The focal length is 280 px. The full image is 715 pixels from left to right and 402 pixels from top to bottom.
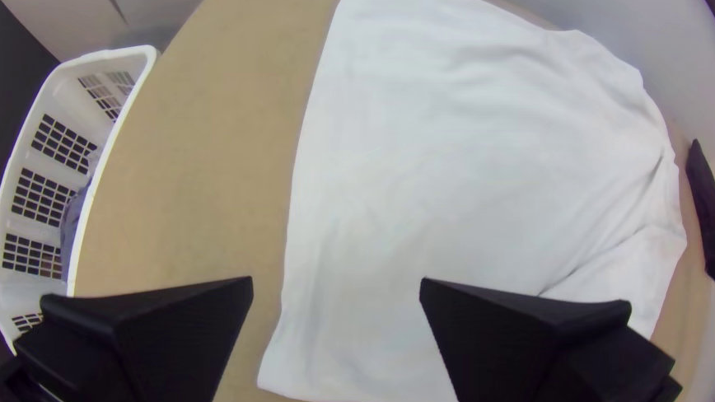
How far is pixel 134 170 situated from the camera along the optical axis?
0.741 ft

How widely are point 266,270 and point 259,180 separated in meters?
0.07

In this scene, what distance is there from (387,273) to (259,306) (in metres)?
0.10

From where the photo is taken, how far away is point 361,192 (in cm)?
22.6

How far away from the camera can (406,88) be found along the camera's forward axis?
25.6 centimetres

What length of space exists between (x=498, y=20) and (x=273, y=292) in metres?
0.43

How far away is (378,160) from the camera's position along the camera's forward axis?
23.4 cm

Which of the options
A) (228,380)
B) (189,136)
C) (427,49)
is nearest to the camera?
(228,380)

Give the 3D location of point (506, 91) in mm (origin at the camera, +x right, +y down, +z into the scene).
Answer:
(163, -119, 263)

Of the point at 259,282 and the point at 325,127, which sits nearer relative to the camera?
the point at 259,282

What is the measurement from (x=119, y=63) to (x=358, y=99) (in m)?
0.40

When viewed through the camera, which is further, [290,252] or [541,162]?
[541,162]

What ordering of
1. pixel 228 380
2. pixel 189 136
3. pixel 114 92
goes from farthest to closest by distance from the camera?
pixel 114 92 → pixel 189 136 → pixel 228 380

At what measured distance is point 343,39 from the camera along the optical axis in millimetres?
272

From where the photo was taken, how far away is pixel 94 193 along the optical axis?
8.59 inches

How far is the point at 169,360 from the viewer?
4.8 cm

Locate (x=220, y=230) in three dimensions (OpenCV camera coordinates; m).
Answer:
(-0.112, 0.023, 0.213)

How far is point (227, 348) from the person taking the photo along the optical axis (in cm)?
7.8

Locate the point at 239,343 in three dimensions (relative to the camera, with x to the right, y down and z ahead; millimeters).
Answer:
(-92, 112, 190)

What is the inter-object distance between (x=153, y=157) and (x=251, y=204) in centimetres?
12.8

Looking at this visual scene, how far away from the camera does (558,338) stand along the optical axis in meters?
0.04

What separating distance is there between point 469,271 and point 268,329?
164mm

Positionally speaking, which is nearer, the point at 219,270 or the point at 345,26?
the point at 219,270
